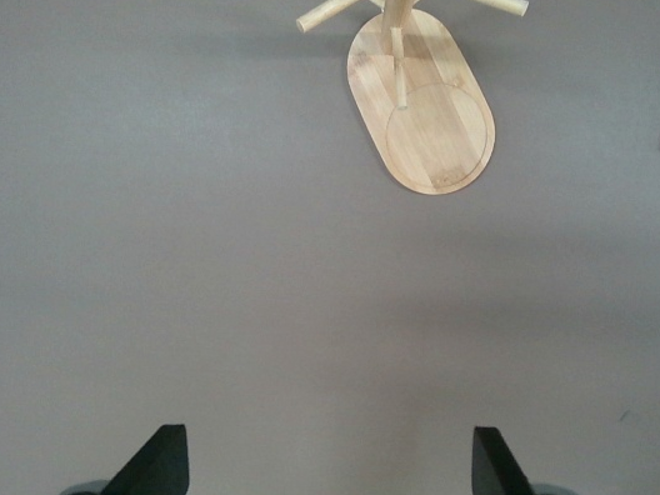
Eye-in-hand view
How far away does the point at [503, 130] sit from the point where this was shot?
57.7 cm
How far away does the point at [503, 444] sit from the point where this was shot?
12.8 cm
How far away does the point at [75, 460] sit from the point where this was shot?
68.4 cm
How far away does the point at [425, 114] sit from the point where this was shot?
57.1 cm
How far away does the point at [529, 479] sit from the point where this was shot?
64.7 cm
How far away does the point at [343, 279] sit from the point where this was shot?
61.8 cm
